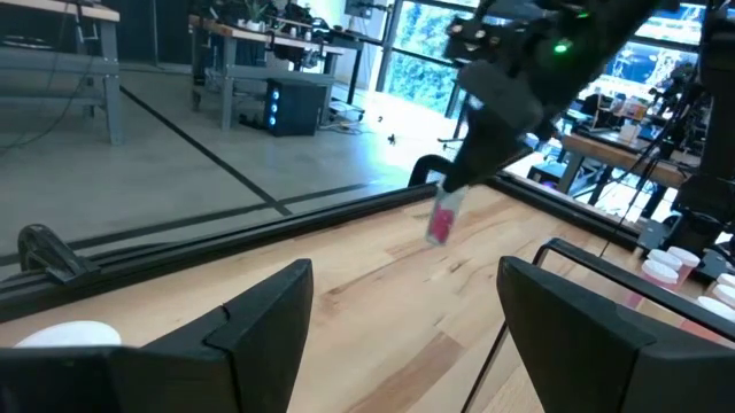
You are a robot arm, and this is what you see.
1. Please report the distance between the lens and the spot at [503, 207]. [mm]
710 mm.
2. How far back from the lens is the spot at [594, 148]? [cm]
177.0 cm.
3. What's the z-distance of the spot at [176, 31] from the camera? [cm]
363.1 cm.
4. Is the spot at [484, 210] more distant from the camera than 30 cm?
Yes.
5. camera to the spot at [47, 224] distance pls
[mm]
1564 mm.
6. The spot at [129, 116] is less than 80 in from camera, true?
No.
